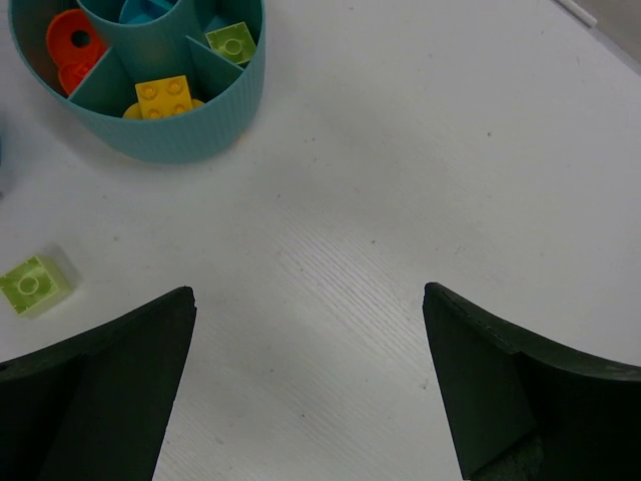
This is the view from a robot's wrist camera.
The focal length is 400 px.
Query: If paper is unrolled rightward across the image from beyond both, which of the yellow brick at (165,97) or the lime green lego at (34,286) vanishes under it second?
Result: The yellow brick
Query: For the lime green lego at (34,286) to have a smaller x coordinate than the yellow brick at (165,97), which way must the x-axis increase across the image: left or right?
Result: Right
